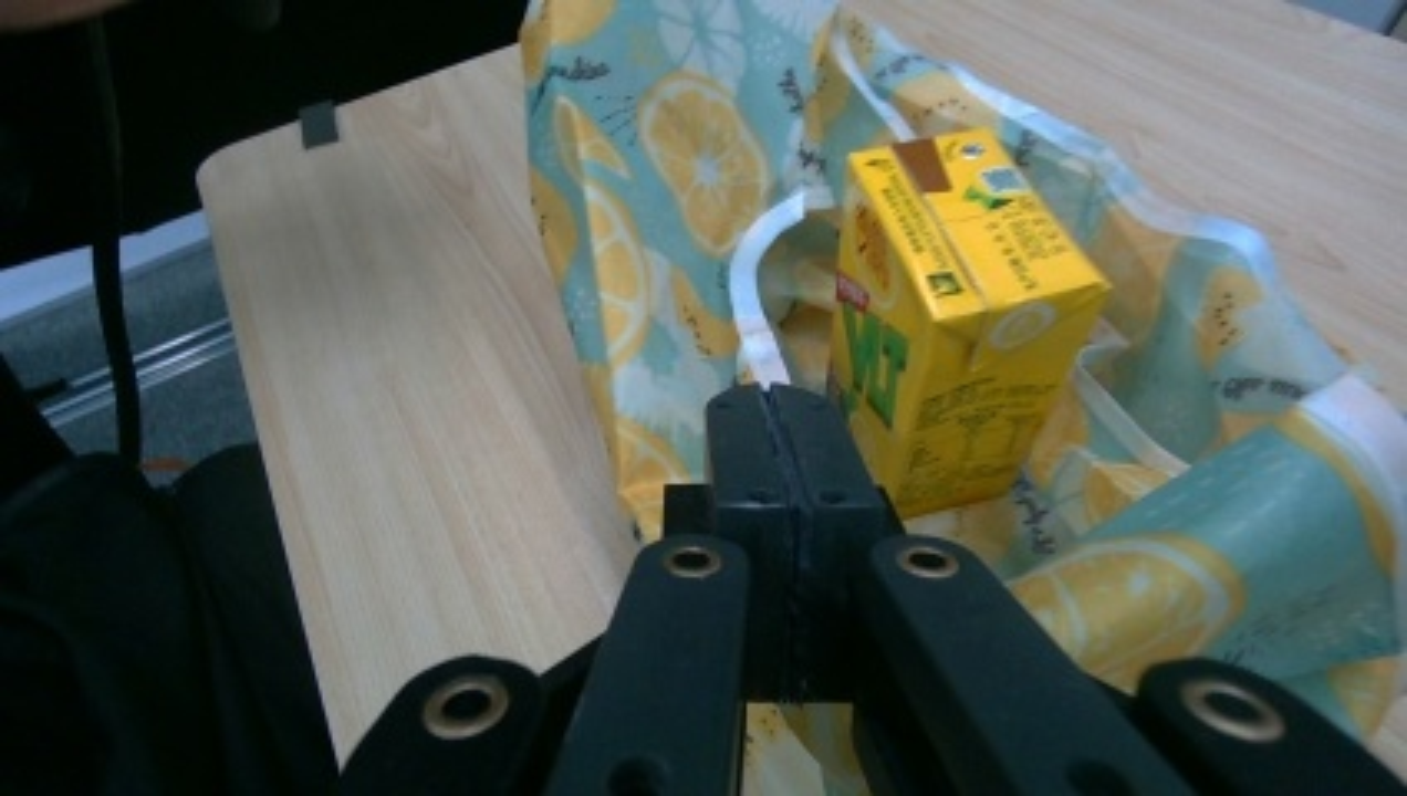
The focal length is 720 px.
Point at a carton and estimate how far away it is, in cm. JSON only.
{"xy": [954, 313], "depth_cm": 15.3}
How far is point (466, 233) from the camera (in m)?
0.357
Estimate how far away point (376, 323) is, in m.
0.324
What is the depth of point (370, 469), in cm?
27.4
